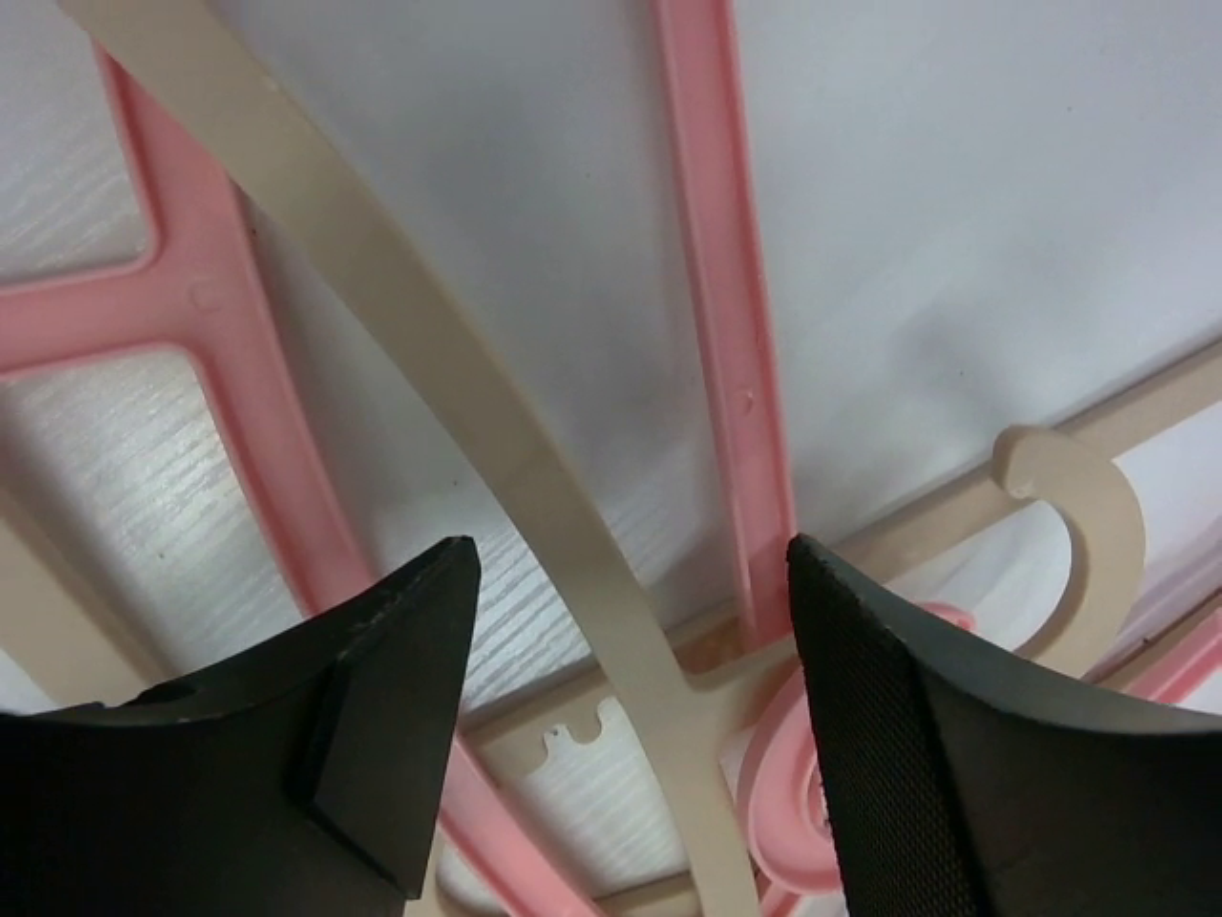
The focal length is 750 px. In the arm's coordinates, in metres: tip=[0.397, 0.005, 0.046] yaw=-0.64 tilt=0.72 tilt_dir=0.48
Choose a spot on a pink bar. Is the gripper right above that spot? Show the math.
Pink bar: pixel (697, 39)
Where the gripper would land: (612, 543)
Offset right in the picture ≈ 0.022 m
Offset up in the picture ≈ 0.101 m
Picture right, in the arm's axes = (cos(yaw), sin(yaw)) = (cos(-0.64), sin(-0.64)) = (0.802, -0.597)
Picture up, in the arm's axes = (-sin(yaw), cos(yaw)) = (0.597, 0.802)
Move = offset right * picture right + offset up * picture up = 0.022 * (0.802, -0.597) + 0.101 * (0.597, 0.802) = (0.078, 0.068) m
Target = tip + move = (0.397, 0.005) + (0.078, 0.068) = (0.475, 0.073) m
Length of the move = sqrt(0.078^2 + 0.068^2) = 0.103 m
Lined up (within 0.02 m)? 0.103 >= 0.02, so no
